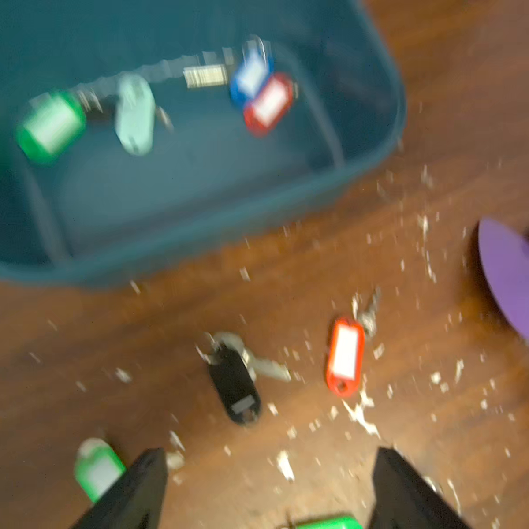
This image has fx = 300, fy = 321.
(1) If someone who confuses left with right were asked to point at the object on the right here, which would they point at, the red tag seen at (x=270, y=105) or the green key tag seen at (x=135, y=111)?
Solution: The green key tag
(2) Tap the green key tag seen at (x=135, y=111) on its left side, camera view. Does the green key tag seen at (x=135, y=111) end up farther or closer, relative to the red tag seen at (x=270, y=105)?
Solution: Closer
